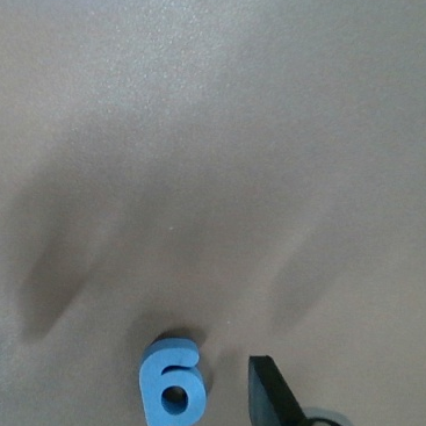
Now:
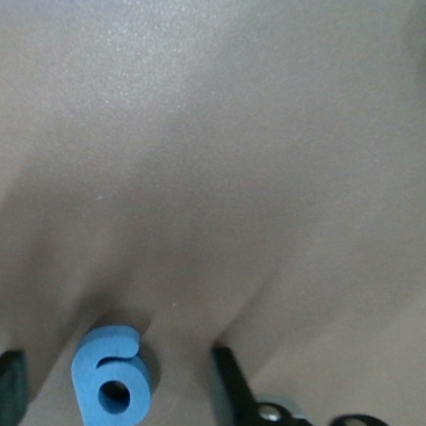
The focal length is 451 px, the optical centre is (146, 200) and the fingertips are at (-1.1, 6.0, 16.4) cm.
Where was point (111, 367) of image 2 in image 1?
[173, 374]
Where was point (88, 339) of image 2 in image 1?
[155, 349]
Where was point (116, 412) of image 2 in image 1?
[175, 413]
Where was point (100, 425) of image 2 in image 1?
[160, 424]
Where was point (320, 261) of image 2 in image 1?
[358, 288]
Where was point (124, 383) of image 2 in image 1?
[184, 388]
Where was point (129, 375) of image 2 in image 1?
[188, 382]
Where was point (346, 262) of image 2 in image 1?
[380, 291]
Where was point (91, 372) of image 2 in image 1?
[156, 377]
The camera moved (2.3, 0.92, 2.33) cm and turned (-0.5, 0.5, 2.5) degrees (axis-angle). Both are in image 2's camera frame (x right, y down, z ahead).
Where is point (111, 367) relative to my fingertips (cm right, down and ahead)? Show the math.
Match in image 1: (173, 374)
Lens distortion: small
With the camera's turn undone = (173, 374) rotated by (0.5, -0.5, -2.5) degrees = (176, 368)
Disparity in x = 176 - 111 = 65 px
Pixels from centre = 176 - 146 = 30 px
Depth = (focal length * move right - pixels from centre * move ahead) / disparity = (451 * 2.3 - 30 * 2.33) / 65 = (1037.3 - 69.9) / 65 = 967.4 / 65 = 14.9 cm
Right of the camera = (x - centre x) * depth / focal length = (111 - 146) * 14.9 / 451 = -1.2 cm
Down from the camera = (y - centre y) * depth / focal length = (367 - 200) * 14.9 / 451 = 5.5 cm
Offset = (right, down, depth) - fingertips = (-1.2, 5.5, 14.9) - (-1.1, 6.0, 16.4) = (-0.1, -0.5, -1.5) cm
Between the fingers? yes
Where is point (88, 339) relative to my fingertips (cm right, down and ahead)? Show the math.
Match in image 1: (155, 349)
Lens distortion: small
With the camera's turn undone = (155, 349) rotated by (0.5, -0.5, -2.5) degrees = (157, 344)
Disparity in x = 157 - 88 = 69 px
Pixels from centre = 157 - 146 = 11 px
Depth = (focal length * move right - pixels from centre * move ahead) / disparity = (451 * 2.3 - 11 * 2.33) / 69 = (1037.3 - 25.63) / 69 = 1011.67 / 69 = 14.7 cm
Right of the camera = (x - centre x) * depth / focal length = (88 - 146) * 14.7 / 451 = -1.9 cm
Down from the camera = (y - centre y) * depth / focal length = (339 - 200) * 14.7 / 451 = 4.5 cm
Offset = (right, down, depth) - fingertips = (-1.9, 4.5, 14.7) - (-1.1, 6.0, 16.4) = (-0.8, -1.5, -1.7) cm
Between the fingers? maybe
